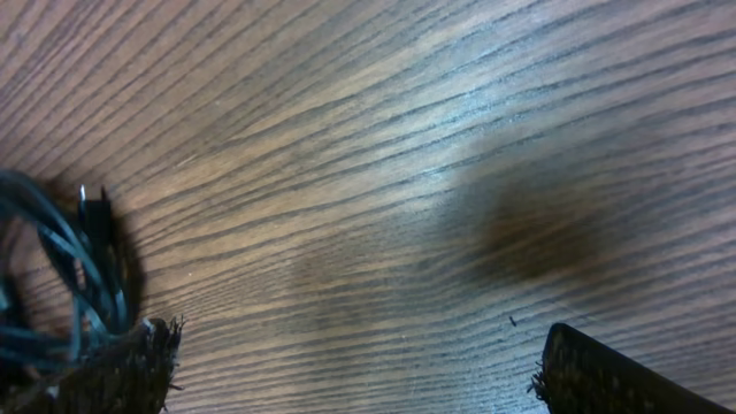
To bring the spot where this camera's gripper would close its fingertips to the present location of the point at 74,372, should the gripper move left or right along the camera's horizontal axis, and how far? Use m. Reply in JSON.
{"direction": "left", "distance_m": 0.052}

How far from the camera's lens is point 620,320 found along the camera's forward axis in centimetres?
11.6

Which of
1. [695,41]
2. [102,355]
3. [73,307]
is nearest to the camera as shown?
[102,355]

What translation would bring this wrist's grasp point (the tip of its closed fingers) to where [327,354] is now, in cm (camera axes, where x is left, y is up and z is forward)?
(1.5, -2.6, 5.8)

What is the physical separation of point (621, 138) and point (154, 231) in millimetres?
192

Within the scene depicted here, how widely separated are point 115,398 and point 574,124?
138 mm

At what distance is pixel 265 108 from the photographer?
5.91 inches

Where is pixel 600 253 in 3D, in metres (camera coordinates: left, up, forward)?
(-0.074, -0.015, 0.116)

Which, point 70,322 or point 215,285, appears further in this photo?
point 70,322

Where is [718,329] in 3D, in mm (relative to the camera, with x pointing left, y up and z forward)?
(-103, -36, 108)

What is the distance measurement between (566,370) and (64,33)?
0.251m

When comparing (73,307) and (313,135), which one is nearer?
(313,135)

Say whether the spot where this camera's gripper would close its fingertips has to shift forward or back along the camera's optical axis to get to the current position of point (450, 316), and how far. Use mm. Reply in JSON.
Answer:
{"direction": "forward", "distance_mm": 39}

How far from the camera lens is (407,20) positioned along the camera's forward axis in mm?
128

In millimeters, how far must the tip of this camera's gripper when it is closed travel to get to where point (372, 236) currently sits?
51

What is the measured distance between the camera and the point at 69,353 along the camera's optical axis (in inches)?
7.99

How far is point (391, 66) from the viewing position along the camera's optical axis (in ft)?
0.432

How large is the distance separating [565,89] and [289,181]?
102mm

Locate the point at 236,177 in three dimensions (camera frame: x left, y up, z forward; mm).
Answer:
(55, 12, 158)

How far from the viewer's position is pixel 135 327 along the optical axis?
18.8 centimetres

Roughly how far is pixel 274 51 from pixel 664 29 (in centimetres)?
12.8

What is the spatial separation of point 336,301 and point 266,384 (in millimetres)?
55

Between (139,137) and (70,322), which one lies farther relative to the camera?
(70,322)

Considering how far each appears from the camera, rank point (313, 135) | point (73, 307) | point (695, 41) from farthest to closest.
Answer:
point (73, 307)
point (313, 135)
point (695, 41)

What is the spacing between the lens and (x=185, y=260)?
0.172 meters

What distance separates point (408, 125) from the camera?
132 mm

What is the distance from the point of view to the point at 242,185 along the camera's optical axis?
0.158 metres
